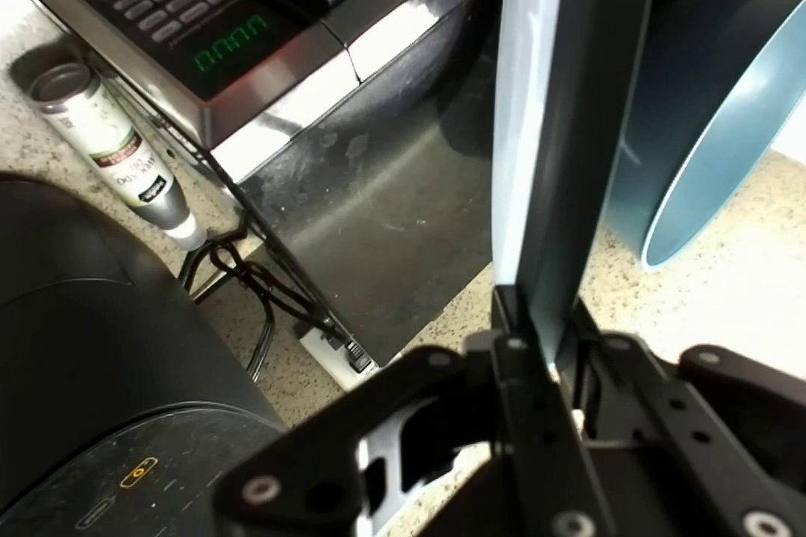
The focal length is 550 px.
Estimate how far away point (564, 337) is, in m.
0.149
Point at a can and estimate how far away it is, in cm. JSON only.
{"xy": [69, 95], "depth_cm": 42.5}
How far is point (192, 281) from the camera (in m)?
0.652
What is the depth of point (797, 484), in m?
0.103
